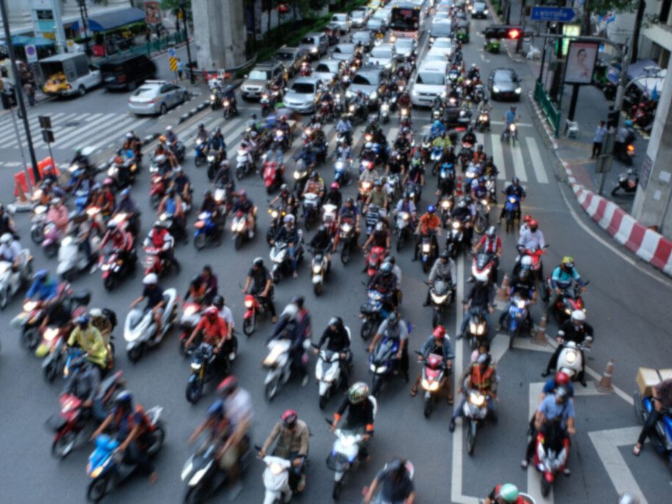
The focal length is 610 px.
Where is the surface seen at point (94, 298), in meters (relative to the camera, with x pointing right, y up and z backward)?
(-5.60, -1.08, -14.07)

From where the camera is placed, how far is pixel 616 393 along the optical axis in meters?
11.2

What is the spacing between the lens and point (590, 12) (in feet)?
94.2

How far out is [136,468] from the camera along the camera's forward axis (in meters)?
8.90

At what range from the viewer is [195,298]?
12313 mm

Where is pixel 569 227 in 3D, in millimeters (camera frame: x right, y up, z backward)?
(7048, 735, -18582)

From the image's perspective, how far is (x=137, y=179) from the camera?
22047 millimetres

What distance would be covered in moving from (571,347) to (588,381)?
104 cm

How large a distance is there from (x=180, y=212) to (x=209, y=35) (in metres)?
25.9

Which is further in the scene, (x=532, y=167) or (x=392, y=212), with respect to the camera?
(x=532, y=167)

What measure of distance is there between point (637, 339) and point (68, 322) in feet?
37.5

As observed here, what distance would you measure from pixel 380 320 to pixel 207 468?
5.33 m

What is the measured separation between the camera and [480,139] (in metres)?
27.0

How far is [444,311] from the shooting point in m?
13.5

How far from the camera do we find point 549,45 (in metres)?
39.6

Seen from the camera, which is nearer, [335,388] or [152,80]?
[335,388]

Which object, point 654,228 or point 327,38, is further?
point 327,38

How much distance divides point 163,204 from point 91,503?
9.57 m

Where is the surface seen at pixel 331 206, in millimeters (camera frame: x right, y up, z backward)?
(-120, 1196, -16235)

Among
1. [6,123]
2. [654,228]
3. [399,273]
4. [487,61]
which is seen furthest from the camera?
[487,61]

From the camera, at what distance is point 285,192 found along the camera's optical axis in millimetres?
16819

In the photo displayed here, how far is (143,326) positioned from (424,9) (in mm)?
67261

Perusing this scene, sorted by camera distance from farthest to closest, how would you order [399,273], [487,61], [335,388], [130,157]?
[487,61] > [130,157] > [399,273] > [335,388]
